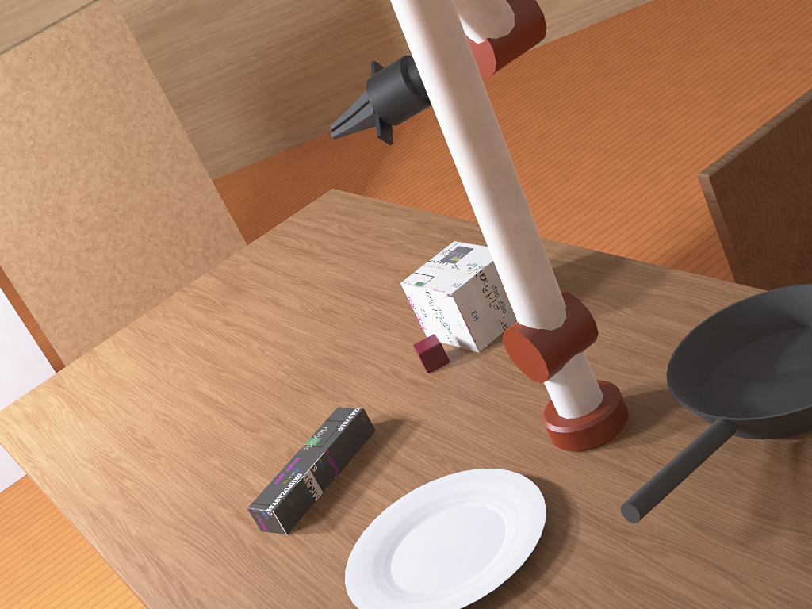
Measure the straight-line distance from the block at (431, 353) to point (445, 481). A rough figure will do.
1 ft
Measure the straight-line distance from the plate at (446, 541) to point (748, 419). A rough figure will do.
1 ft
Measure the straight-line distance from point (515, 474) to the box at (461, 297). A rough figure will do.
1 ft
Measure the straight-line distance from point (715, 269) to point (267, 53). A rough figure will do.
8 ft
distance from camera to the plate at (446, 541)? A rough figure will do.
The camera is 5 ft from the plate at (446, 541).
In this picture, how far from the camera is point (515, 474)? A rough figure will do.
5 ft or so.
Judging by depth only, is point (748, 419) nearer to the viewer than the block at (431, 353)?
Yes.
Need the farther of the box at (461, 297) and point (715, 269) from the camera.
Point (715, 269) is further away.
